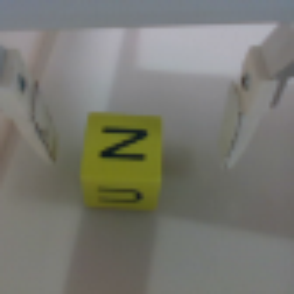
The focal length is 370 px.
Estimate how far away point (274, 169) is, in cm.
19.8
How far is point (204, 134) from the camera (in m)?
0.21
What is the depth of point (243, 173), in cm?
19.7
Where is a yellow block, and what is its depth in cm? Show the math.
Pixel: (124, 159)
Edge pixels: (82, 161), (159, 161)
Span in the image = 159 - 82 = 77 px
True span ≈ 3.3 cm
Distance from the camera = focal length × true span / span in the image = 370 × 3.3 / 77 = 15.9 cm
